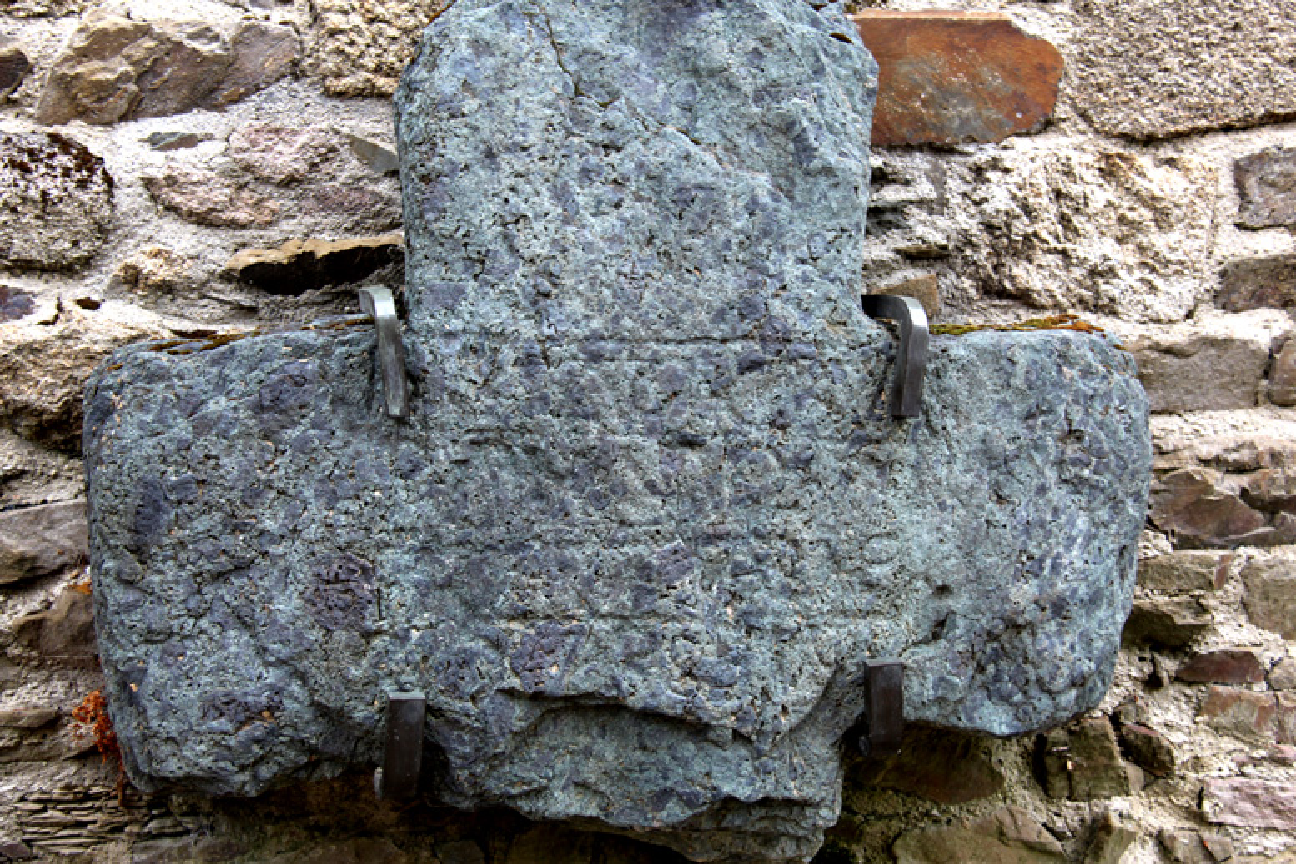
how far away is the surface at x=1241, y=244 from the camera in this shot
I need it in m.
Depth: 1.169 metres.
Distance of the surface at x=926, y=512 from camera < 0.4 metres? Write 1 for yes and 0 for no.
0
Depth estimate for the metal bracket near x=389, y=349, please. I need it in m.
Close to 0.882 metres.
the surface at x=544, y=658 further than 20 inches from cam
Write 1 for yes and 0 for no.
1
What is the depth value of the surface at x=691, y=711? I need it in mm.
About 904 millimetres.
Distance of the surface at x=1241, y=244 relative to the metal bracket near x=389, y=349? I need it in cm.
Roughly 77.0 centimetres in a straight line.
